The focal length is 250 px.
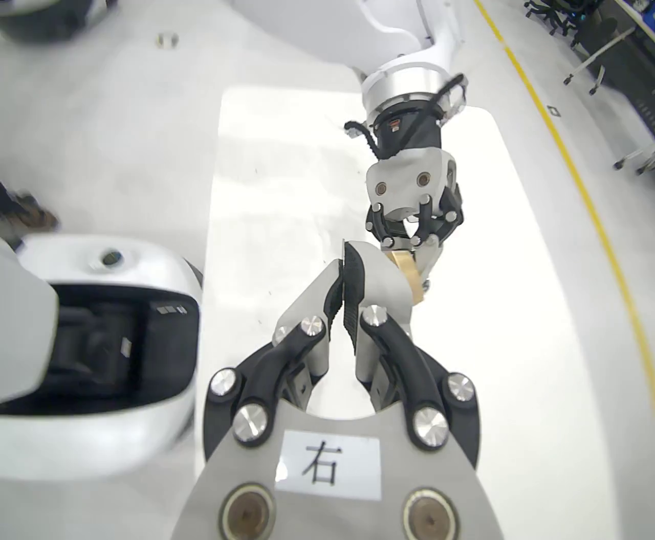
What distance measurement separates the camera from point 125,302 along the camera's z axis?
673 millimetres

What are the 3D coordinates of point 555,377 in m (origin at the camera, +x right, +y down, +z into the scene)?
(0.346, 0.184, 0.360)

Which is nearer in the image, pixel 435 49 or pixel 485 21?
pixel 435 49

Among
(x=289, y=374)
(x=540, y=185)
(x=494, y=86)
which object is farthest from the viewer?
(x=494, y=86)

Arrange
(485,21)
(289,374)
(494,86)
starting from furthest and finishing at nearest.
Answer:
(485,21), (494,86), (289,374)

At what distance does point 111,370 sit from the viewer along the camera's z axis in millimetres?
616

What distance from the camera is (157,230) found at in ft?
3.422

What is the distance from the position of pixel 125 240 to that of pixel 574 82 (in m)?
3.954

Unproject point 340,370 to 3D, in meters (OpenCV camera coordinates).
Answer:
(0.010, 0.147, 0.320)

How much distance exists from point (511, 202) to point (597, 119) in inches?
117.72

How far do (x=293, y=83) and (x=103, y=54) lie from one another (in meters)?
1.246

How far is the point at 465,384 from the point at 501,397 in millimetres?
370

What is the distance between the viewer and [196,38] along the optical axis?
4.856 feet

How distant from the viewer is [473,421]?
6.5 cm

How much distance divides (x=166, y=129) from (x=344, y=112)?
122.6 centimetres

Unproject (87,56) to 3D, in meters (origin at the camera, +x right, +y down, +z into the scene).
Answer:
(-1.569, -1.292, 1.318)

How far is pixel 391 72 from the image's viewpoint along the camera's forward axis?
7.58 inches

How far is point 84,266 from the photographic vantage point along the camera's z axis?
0.581m

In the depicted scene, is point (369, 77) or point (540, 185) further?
point (540, 185)

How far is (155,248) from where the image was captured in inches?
27.00

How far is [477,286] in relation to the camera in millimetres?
394

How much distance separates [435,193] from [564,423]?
1.407 feet

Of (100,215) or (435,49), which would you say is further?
(100,215)
